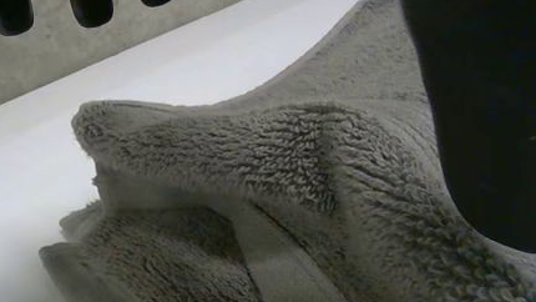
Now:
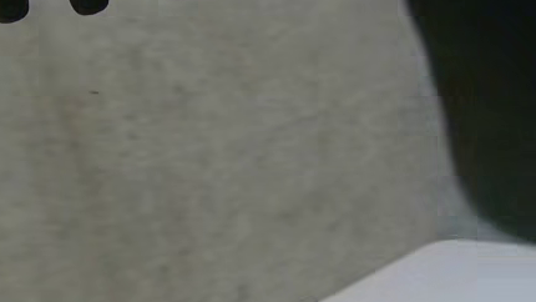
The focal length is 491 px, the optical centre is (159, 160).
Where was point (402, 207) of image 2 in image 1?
out of view
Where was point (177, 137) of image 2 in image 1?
out of view
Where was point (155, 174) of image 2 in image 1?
out of view
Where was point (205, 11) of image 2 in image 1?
out of view
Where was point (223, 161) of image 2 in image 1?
out of view
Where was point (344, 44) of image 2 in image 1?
out of view
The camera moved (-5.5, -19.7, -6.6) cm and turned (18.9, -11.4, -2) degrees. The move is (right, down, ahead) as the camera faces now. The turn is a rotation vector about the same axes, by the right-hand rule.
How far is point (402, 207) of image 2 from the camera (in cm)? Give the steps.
In image 1: out of view, so can't triangulate
Estimated depth ≈ 90.8 cm
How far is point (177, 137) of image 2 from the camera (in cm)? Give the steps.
In image 1: out of view, so can't triangulate
Estimated depth ≈ 74.0 cm
